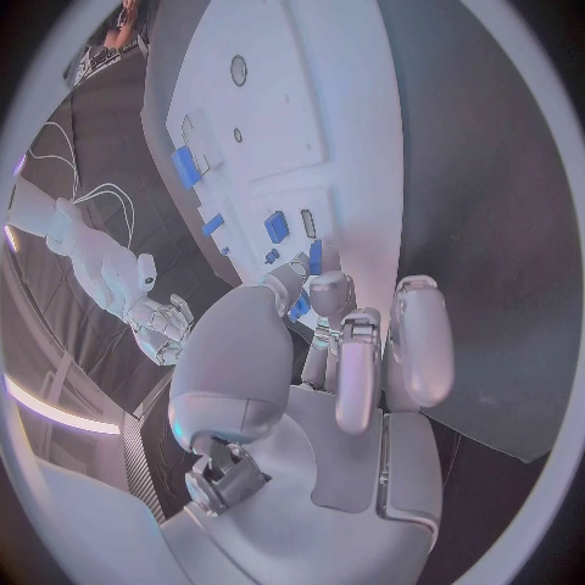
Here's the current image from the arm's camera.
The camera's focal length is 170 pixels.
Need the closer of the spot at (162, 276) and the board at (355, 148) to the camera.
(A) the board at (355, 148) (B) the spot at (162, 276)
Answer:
(A)
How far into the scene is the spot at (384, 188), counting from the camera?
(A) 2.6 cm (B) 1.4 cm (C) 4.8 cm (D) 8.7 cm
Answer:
(D)
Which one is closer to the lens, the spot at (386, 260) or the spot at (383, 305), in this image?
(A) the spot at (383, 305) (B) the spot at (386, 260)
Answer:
(B)
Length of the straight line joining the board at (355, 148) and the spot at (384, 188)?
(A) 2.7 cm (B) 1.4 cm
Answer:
(A)
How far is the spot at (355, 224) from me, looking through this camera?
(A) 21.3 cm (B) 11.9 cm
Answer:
(B)
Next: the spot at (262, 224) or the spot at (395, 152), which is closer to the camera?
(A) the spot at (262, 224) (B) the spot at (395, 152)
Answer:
(B)
